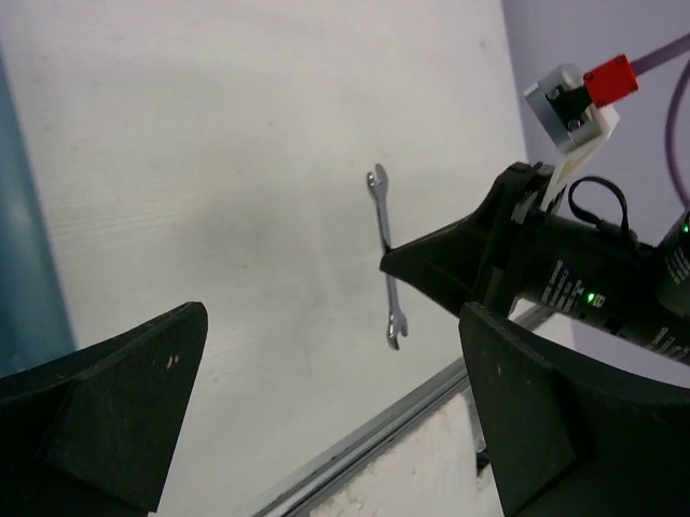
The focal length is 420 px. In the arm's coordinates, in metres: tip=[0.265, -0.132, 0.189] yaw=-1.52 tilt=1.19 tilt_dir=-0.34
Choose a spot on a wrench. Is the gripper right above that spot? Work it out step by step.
Wrench: pixel (377, 180)
Spot straight below the gripper: (145, 318)
Error right in the picture ≈ 0.234 m
Error up in the picture ≈ 0.155 m
Picture right, in the arm's axes = (cos(yaw), sin(yaw)) = (cos(-1.52), sin(-1.52)) = (0.051, -0.999)
Picture up, in the arm's axes = (-sin(yaw), cos(yaw)) = (0.999, 0.051)
Move = error right × picture right + error up × picture up = 0.234 × (0.051, -0.999) + 0.155 × (0.999, 0.051) = (0.167, -0.226) m
Target = tip + move = (0.265, -0.132) + (0.167, -0.226) = (0.432, -0.358) m
Distance to move = √(0.167² + (-0.226)²) = 0.281 m
Lined up (within 0.02 m)? 0.281 ≥ 0.02, so no
